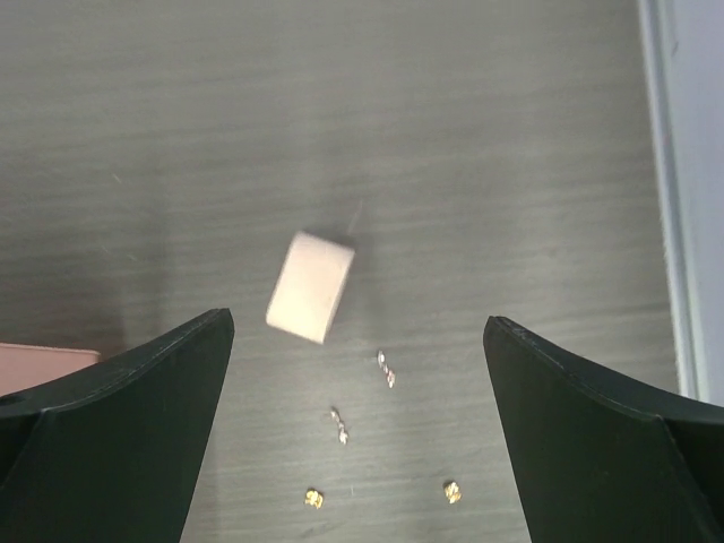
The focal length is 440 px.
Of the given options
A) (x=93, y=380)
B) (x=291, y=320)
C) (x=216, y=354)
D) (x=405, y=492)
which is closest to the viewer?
(x=93, y=380)

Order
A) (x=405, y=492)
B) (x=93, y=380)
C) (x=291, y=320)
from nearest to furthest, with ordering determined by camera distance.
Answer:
1. (x=93, y=380)
2. (x=291, y=320)
3. (x=405, y=492)

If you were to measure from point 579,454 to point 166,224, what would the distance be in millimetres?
331

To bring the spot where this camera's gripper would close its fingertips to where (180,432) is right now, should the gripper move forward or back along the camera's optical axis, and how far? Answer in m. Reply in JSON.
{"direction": "back", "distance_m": 0.039}

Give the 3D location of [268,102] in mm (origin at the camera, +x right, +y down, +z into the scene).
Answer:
(-74, -131, 344)

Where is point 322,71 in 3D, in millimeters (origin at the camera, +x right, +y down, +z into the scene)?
(-32, -155, 344)

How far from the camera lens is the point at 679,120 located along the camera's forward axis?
336 millimetres

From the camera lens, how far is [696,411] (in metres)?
0.07

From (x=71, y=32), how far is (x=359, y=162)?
251mm

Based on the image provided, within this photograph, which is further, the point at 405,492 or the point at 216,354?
the point at 405,492

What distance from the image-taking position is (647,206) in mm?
336

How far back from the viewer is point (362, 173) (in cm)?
34.1

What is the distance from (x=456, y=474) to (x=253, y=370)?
0.17 m

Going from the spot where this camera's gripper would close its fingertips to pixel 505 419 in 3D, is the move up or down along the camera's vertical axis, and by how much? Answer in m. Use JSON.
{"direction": "down", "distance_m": 0.025}

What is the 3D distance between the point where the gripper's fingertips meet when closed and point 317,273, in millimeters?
164

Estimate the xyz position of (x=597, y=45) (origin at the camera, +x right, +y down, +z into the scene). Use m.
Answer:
(0.182, -0.175, 0.340)

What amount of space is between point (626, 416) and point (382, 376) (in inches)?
10.79

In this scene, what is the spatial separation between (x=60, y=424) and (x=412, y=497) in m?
0.32

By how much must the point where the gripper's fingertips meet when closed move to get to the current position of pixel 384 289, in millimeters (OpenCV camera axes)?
(18, -4, 189)

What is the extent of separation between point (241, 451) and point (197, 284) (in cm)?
13.2

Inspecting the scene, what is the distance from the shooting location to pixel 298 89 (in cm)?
34.4

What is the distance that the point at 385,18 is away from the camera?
0.34 metres

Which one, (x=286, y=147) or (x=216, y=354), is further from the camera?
(x=286, y=147)

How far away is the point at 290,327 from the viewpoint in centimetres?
31.1

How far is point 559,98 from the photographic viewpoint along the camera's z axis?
34.0 centimetres

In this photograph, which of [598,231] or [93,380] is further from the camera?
[598,231]

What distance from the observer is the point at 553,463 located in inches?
3.75
